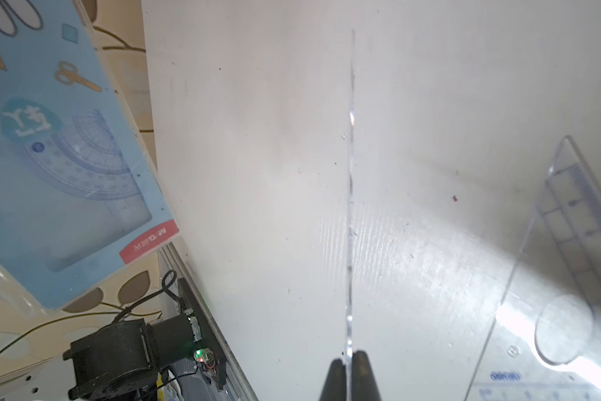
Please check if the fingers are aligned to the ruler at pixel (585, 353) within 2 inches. nope
